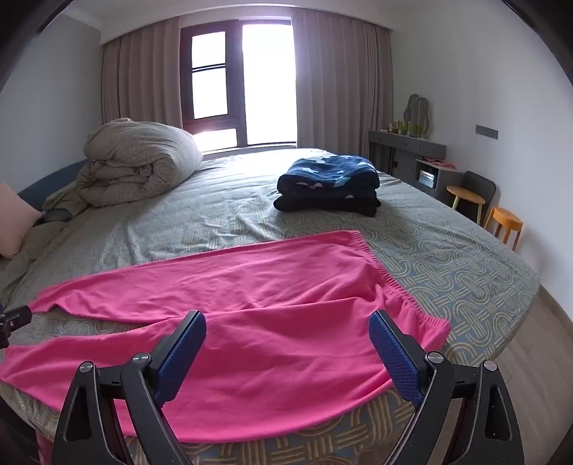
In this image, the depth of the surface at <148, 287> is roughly 1.2 ft.
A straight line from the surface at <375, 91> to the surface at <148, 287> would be 9.1 ft long.
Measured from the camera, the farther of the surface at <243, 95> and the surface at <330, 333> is the surface at <243, 95>.
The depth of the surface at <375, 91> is 6.3 ft.
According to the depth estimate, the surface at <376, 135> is 6.9 ft from the camera.
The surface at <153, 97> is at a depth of 5.0 ft.
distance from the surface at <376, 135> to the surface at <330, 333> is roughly 8.3 ft
